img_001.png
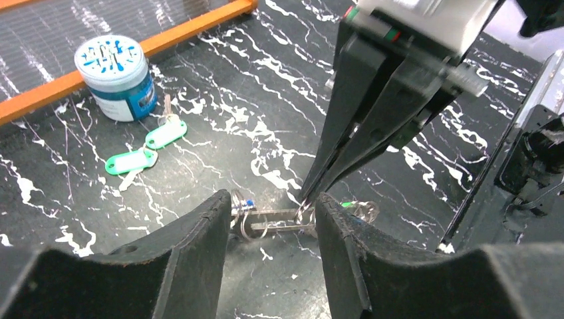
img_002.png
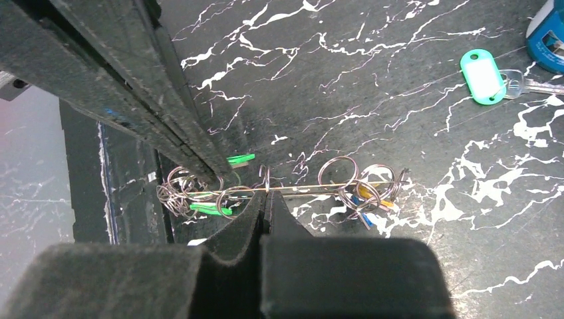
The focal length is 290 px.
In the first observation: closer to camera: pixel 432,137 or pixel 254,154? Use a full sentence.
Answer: In the depth comparison of pixel 432,137 and pixel 254,154, the closer one is pixel 254,154.
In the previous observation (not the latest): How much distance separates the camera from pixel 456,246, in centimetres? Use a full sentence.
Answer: The photo places pixel 456,246 at a depth of 32.4 cm.
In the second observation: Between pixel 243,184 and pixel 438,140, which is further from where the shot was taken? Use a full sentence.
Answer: Given pixel 438,140 and pixel 243,184, the farther one from the lens is pixel 243,184.
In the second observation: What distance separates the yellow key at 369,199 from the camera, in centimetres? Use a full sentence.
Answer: The yellow key at 369,199 lies at roughly 23.2 cm from the camera.
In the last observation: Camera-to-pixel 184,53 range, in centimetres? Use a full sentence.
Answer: The camera sees pixel 184,53 at a depth of 32.8 cm.
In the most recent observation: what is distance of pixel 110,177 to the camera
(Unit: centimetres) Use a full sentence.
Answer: In camera coordinates, pixel 110,177 has a depth of 32.6 cm.
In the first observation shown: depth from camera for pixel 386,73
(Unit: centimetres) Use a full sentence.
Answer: The depth of pixel 386,73 is 15.3 cm.
